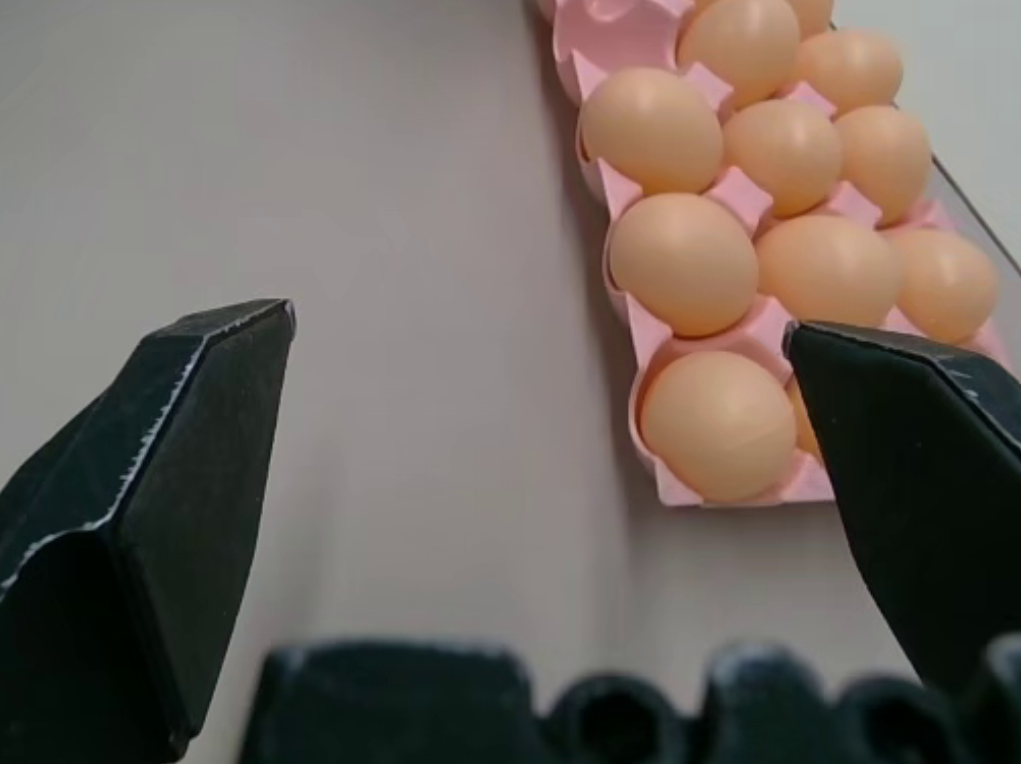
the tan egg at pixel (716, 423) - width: 4.0 cm
